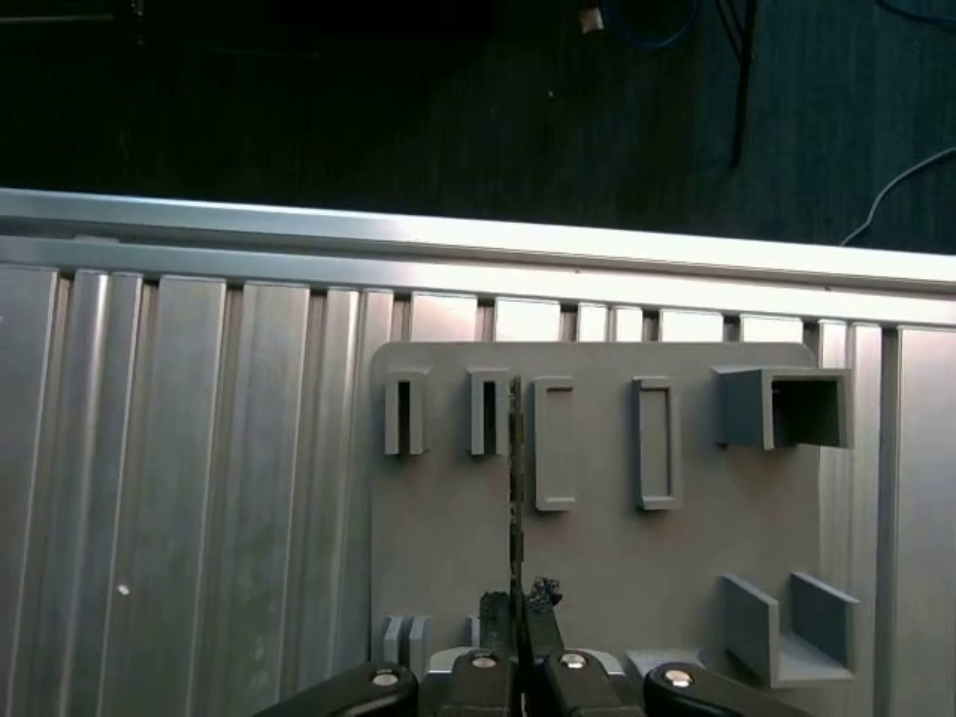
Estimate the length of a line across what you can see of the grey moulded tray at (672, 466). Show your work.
True size ~ 20.4 cm
Edges: (372, 515), (817, 515)
Size in pixels = 817 - 372 = 445 px
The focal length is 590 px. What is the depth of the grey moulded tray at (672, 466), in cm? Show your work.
Depth = focal length * true size / size in pixels = 590 * 20.4 / 445 = 27.0 cm
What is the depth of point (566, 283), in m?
0.28
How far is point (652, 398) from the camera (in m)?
0.26
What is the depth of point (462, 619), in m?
0.26
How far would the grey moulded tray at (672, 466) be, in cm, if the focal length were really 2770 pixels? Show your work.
Depth = focal length * true size / size in pixels = 2770 * 20.4 / 445 = 127.0 cm
